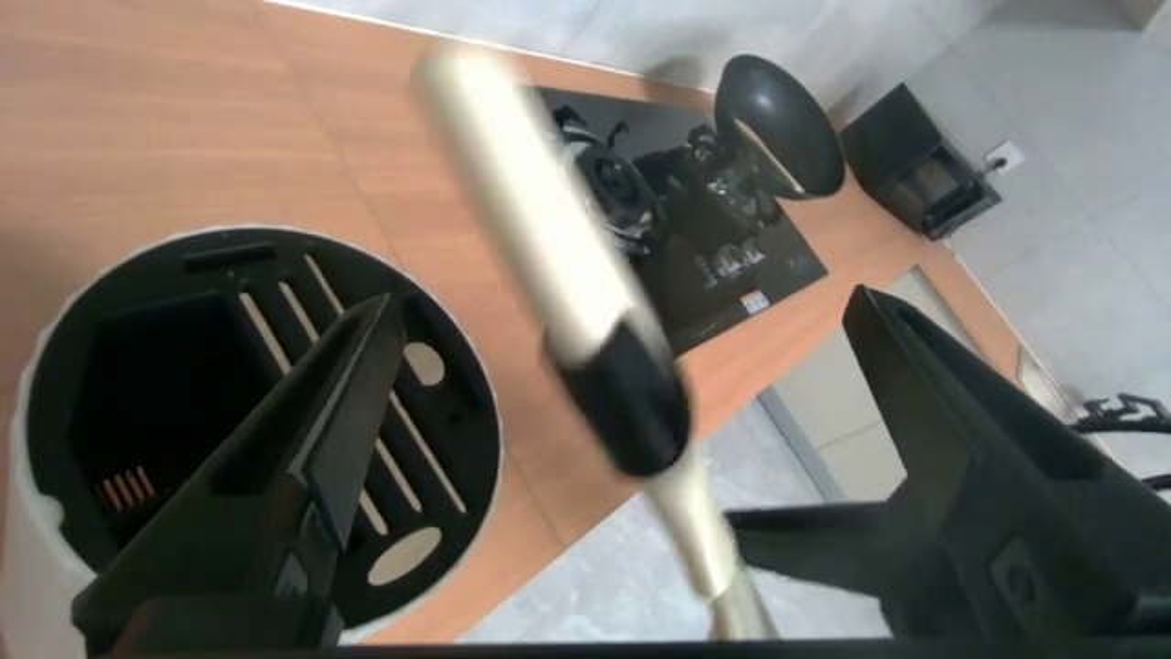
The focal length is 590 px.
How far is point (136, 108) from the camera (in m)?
0.421
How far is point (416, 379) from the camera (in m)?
0.224
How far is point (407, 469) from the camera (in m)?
0.203
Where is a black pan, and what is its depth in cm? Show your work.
Location: (778, 119)
Opposite edges: (723, 72), (835, 192)
Size in pixels = sqrt((835 - 723)^2 + (192 - 72)^2) = 164 px
True size: about 32.1 cm
Distance = focal length * true size / size in pixels = 590 * 32.1 / 164 = 115.5 cm
